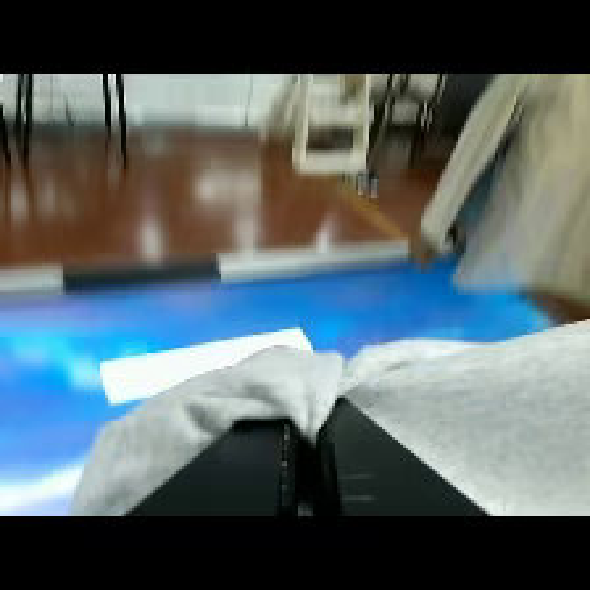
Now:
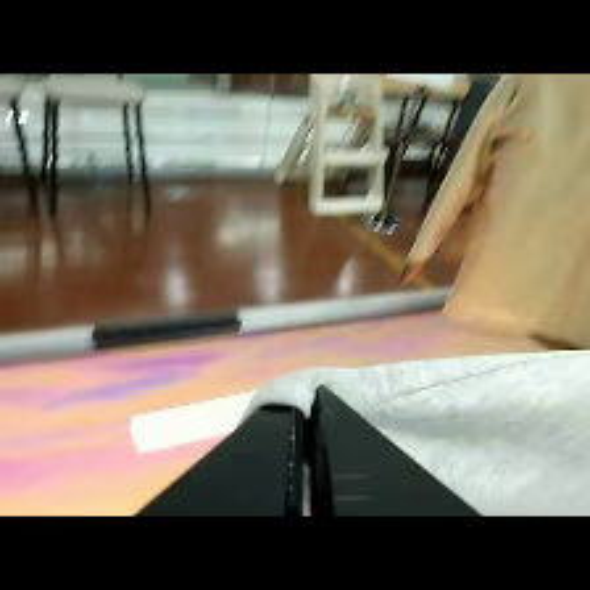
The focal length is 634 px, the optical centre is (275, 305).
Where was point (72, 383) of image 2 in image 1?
[42, 329]
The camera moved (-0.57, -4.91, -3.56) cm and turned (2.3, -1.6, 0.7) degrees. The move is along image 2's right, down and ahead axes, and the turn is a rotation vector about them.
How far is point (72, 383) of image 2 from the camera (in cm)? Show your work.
Match in image 1: (42, 329)
Lens distortion: small
With the camera's turn undone = (42, 329) rotated by (-2.3, 1.6, -0.7) degrees = (62, 357)
Disparity in y = 357 - 383 = -26 px
Pixels from centre = 357 - 305 = 52 px
Depth = (focal length * move down - pixels from centre * move ahead) / disparity = (634 * (-4.91) - 52 * (-3.56)) / (-26) = (-3112.94 - (-185.12)) / (-26) = -2927.82 / (-26) = 112.6 cm
